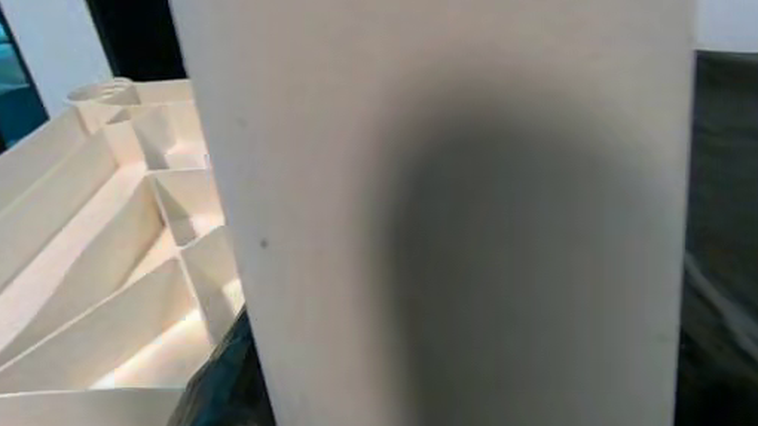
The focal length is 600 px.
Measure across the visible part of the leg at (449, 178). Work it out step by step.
True size ≈ 4.5 cm
Endpoints: (216, 178), (687, 178)
Size in pixels = 687 - 216 = 471 px
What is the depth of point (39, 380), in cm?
22.9
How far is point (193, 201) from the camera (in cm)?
35.1
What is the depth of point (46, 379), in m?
0.23
